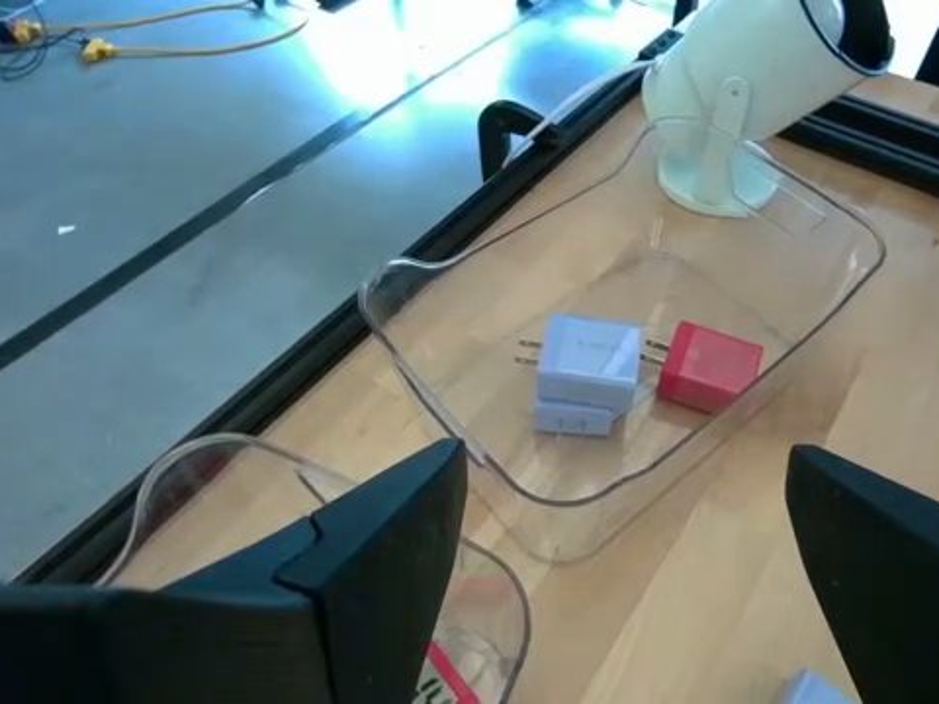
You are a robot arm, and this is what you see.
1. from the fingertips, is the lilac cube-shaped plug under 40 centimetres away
yes
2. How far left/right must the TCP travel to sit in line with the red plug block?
right: 7.8 centimetres
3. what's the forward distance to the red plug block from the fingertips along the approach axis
about 26.6 centimetres
